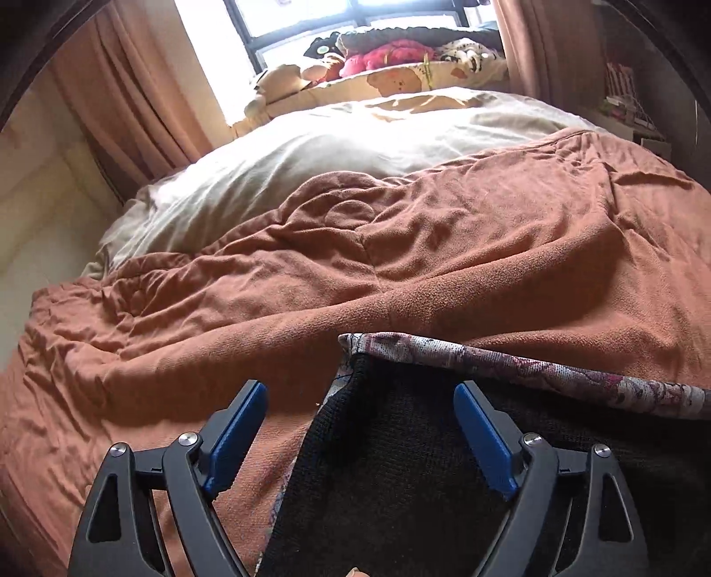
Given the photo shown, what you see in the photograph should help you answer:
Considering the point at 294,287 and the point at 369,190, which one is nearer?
the point at 294,287

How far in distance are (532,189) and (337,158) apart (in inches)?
11.09

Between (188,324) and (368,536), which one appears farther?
(188,324)

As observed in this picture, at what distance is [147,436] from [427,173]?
46.3 centimetres

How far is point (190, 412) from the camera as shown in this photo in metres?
0.19

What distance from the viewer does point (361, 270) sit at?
254 mm

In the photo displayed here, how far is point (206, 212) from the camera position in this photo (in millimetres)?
386

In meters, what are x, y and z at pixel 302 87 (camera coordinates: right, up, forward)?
(-0.207, 0.847, 0.772)

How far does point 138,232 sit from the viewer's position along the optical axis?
1.589 ft

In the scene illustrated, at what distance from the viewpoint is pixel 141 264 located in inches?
14.44

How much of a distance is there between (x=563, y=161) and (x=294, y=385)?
1.515 feet

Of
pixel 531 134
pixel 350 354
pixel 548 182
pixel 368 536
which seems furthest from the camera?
pixel 531 134

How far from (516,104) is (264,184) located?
73.9 cm

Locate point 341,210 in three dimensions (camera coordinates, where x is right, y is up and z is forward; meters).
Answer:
(-0.017, 0.112, 0.298)

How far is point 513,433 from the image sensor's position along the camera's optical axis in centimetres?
7.3

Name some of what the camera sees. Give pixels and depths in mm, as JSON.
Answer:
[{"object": "pants", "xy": [400, 479], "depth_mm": 114}, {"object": "blanket", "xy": [266, 284], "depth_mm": 278}]

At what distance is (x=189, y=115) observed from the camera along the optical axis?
723mm

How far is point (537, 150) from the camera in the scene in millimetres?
316
